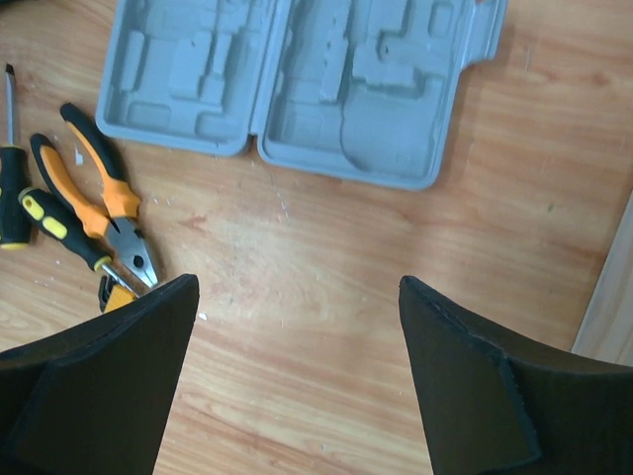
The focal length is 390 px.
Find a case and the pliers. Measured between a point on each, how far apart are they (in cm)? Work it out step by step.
Case: pixel (341, 86), depth ≈ 26.1 cm
Pliers: pixel (115, 227), depth ≈ 28.7 cm
Offset in the image plane ≈ 19.3 cm
Depth offset = 28.7 − 26.1 = 2.6 cm
Distance = √(offset in the image plane² + depth offset²) = √(19.3² + 2.6²) = 19.5 cm
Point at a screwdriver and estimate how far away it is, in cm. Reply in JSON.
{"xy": [49, 215], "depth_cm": 28.7}
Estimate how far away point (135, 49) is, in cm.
28.7
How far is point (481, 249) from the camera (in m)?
0.256
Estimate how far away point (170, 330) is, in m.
0.123
